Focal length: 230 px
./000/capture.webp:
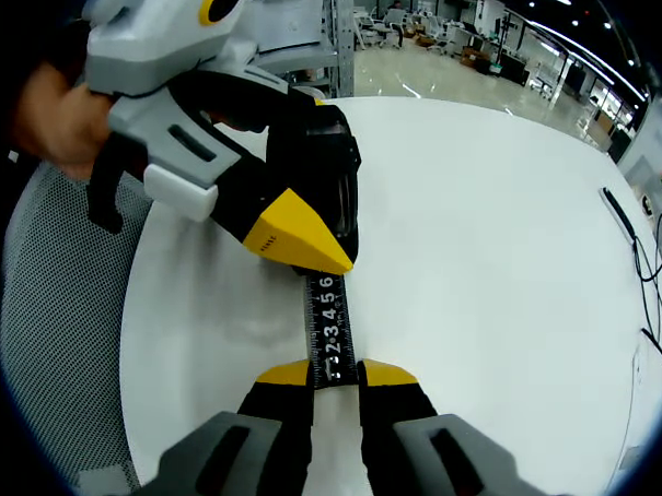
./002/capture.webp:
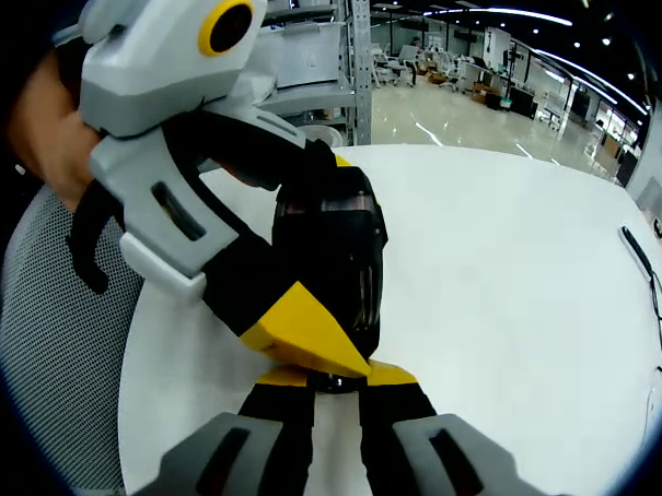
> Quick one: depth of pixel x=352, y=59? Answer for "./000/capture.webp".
54.5 cm
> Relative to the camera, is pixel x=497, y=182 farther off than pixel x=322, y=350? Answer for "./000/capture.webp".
Yep
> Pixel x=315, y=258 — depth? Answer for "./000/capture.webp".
10.0 cm
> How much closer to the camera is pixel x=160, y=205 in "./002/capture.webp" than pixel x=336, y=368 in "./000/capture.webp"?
4.5 cm
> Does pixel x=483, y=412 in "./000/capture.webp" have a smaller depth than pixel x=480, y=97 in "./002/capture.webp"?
Yep
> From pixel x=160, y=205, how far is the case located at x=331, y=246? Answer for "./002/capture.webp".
6.6 cm
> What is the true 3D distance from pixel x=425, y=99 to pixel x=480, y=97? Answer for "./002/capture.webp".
123.1 cm
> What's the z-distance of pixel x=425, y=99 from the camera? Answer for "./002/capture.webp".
279.7 cm
